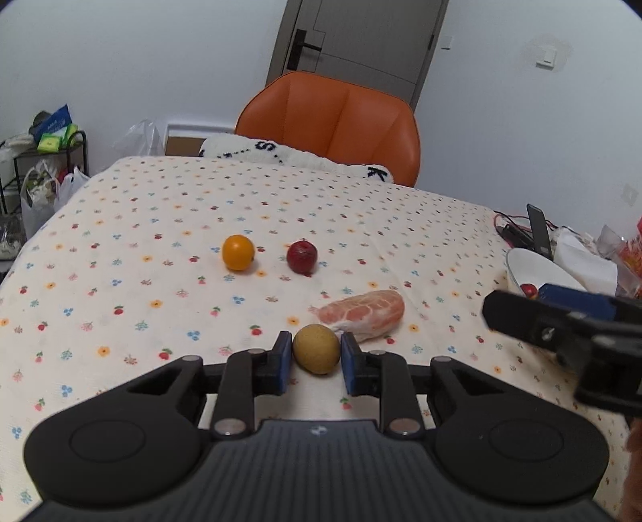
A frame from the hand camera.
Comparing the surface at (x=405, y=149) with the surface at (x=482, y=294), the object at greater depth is the surface at (x=405, y=149).
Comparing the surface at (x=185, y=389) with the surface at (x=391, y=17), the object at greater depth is the surface at (x=391, y=17).
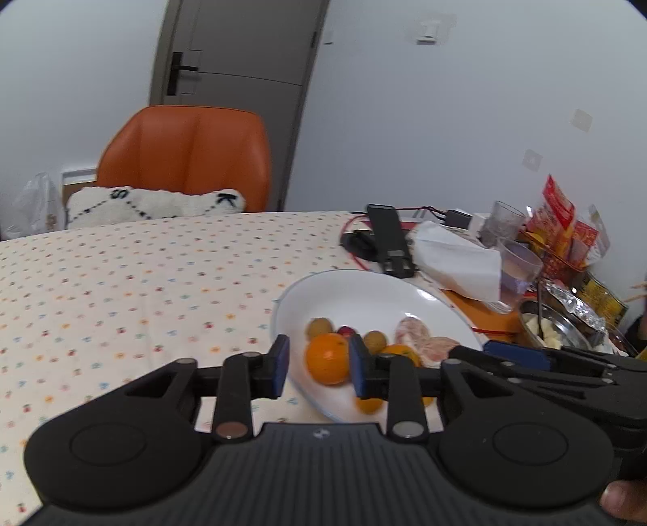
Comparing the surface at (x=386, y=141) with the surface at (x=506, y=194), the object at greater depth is the surface at (x=386, y=141).
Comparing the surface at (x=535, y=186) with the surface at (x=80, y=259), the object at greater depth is the surface at (x=535, y=186).
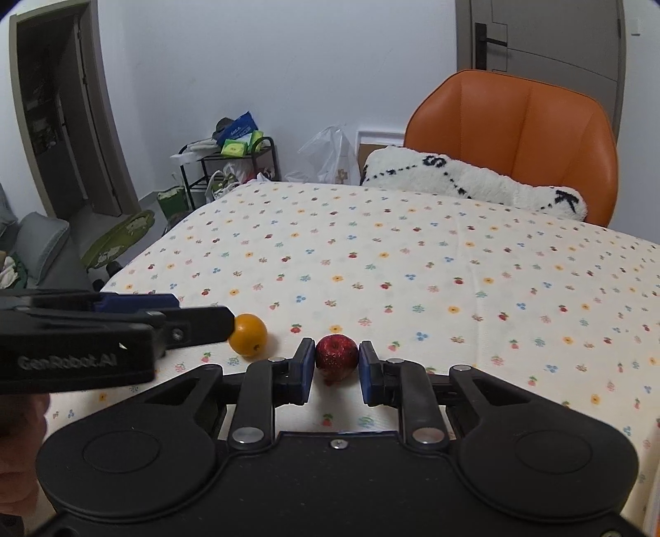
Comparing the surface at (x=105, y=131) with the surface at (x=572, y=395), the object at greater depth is the surface at (x=105, y=131).
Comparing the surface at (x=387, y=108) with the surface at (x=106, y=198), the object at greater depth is the surface at (x=106, y=198).
